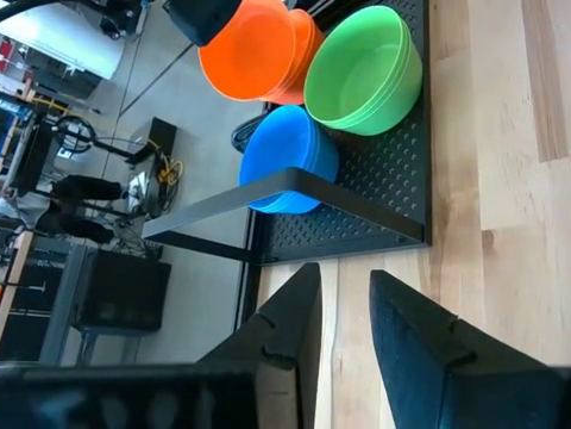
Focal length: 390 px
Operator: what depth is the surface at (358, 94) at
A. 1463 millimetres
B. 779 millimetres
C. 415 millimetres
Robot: C
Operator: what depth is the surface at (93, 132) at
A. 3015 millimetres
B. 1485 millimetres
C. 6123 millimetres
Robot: A
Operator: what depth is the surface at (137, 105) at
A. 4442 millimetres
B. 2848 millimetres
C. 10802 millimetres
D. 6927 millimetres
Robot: A
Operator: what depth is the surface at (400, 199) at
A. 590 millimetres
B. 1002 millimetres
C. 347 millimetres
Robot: C
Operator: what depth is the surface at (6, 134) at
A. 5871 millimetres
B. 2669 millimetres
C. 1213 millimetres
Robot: B
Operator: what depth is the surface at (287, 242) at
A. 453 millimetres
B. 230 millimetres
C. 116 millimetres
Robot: A
